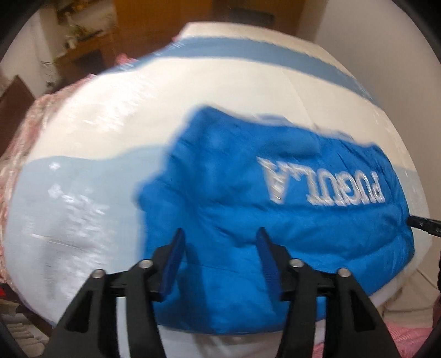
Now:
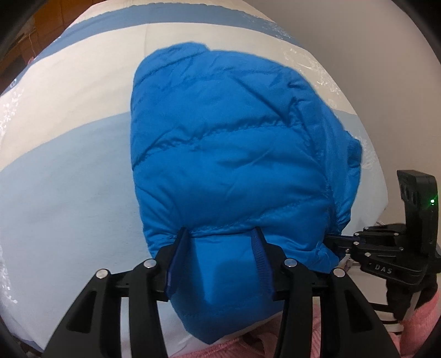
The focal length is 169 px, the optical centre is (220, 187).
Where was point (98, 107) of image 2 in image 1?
hidden
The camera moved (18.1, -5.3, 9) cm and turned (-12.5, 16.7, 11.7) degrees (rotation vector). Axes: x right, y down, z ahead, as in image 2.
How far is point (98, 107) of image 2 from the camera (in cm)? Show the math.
In image 1: hidden, so can't triangulate
Depth ≈ 17.5 cm
